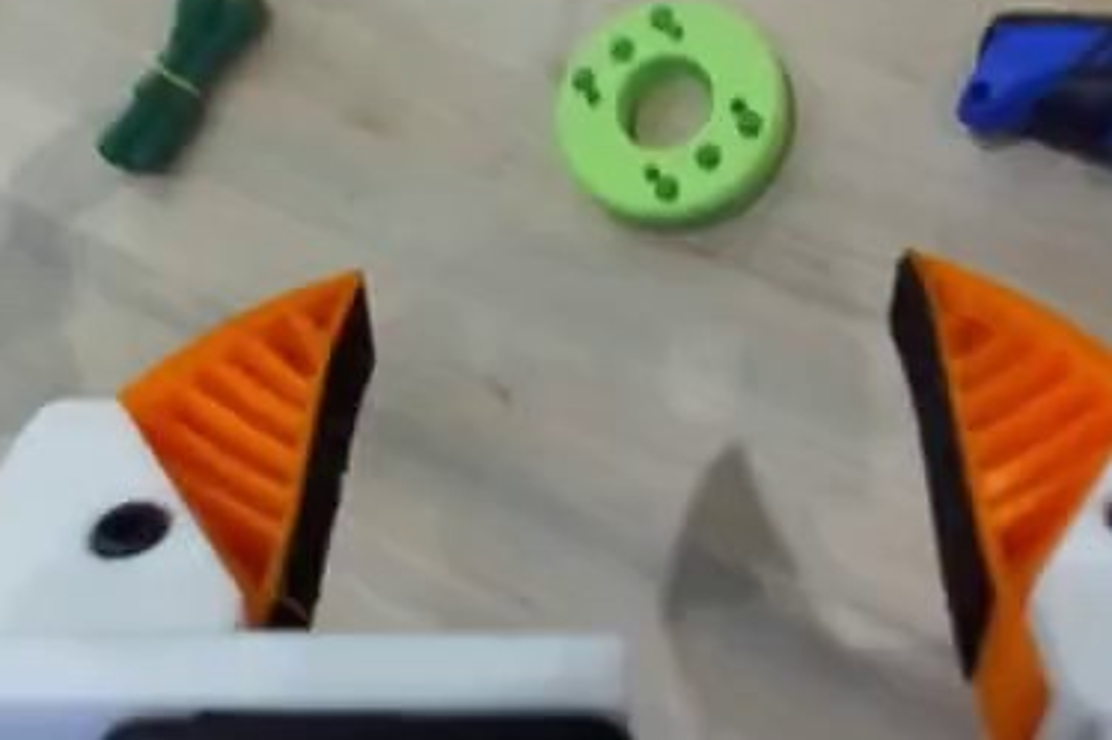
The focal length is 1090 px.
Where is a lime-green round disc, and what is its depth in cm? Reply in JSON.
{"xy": [688, 182], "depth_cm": 39.8}
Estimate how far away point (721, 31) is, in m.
0.411
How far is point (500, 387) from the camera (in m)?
0.420
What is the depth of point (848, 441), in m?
0.375
